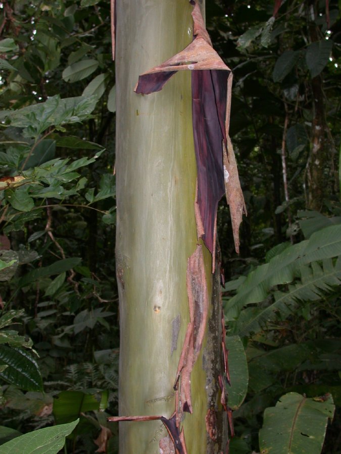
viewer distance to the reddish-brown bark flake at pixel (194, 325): 1.207 metres
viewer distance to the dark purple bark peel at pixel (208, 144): 1.253 metres
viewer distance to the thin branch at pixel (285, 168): 2.863 metres
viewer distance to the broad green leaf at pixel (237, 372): 1.782 metres
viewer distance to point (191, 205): 1.222 metres
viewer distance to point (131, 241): 1.221 metres
